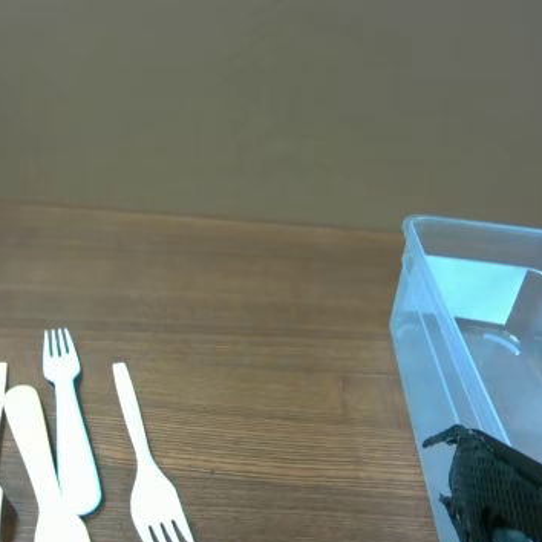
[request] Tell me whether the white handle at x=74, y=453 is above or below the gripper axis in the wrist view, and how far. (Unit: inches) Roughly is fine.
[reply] 6 down
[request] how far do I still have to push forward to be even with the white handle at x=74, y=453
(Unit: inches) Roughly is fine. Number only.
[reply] 6
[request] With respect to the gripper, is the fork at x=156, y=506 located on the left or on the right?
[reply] left
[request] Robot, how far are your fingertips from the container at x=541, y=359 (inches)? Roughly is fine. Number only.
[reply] 16
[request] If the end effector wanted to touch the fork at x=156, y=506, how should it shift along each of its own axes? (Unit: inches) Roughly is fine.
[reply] 1 left, then 6 down, then 5 forward
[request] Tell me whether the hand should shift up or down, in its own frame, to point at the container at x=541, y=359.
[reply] down
